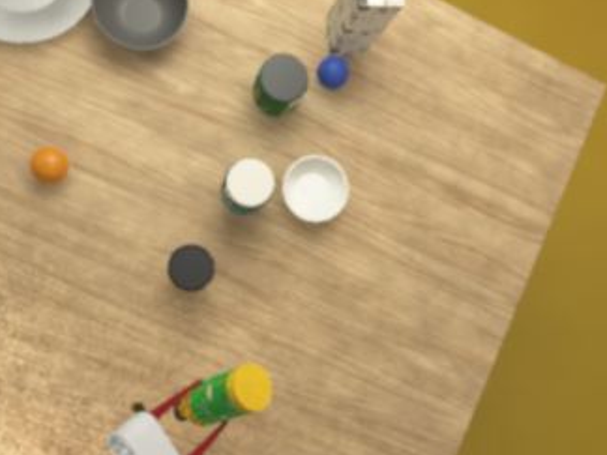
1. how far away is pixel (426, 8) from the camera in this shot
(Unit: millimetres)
1174 mm
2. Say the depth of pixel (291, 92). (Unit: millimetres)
1024 mm
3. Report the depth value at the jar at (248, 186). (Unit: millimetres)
954 mm
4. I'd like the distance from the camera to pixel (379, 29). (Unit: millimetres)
1016 mm
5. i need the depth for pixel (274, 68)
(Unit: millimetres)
1021 mm
